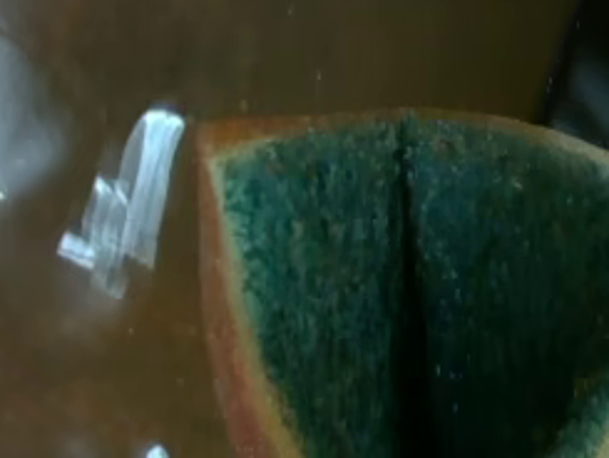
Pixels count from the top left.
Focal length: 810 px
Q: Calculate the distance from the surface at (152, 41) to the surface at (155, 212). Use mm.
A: 37
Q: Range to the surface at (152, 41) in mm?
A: 181
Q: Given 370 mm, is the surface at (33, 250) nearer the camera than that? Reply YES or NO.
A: YES
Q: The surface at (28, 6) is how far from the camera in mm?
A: 180
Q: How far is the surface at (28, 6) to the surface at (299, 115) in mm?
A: 59
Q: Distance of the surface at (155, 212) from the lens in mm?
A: 182
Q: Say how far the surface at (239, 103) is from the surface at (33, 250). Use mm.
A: 54
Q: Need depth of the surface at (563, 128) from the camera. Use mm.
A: 177
